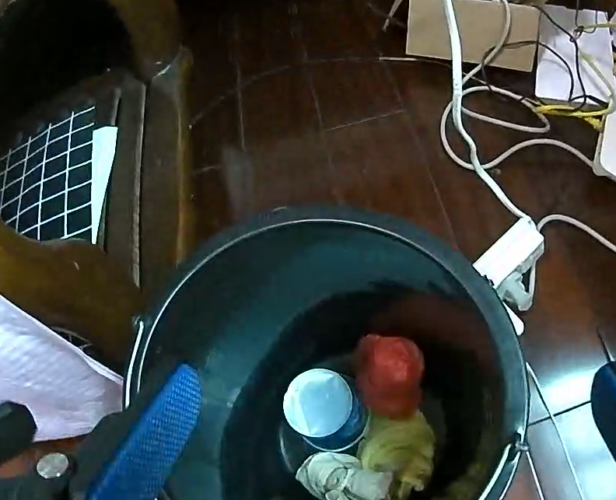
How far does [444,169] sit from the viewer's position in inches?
23.34

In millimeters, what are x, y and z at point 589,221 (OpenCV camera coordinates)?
(339, -33, 509)

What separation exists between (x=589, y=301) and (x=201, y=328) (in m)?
0.41

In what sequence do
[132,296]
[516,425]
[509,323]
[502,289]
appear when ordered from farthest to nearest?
[502,289]
[132,296]
[509,323]
[516,425]

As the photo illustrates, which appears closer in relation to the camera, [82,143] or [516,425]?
[516,425]

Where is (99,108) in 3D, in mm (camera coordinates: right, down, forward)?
(-329, -210, 669)

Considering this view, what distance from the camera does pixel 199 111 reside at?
0.74 metres

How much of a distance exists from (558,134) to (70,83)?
2.591 feet

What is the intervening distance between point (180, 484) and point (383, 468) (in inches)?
7.64

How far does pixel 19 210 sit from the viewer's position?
1.981 ft

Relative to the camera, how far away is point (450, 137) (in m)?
0.61

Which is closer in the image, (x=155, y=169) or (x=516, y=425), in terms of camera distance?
(x=516, y=425)

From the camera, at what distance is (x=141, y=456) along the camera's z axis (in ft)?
0.29

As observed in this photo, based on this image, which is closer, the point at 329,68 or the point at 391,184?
the point at 391,184

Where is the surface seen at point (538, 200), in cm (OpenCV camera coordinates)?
(28.2, -6.0, 53.8)

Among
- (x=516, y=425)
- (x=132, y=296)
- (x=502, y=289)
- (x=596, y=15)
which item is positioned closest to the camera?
(x=516, y=425)

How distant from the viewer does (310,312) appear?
1.383 feet

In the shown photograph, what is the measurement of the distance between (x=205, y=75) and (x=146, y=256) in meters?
0.41

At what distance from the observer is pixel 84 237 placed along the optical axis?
551 mm

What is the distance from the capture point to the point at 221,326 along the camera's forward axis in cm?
36.4

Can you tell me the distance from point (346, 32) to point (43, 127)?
21.15 inches

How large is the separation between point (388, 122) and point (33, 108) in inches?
24.19

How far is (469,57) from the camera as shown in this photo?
2.075 ft
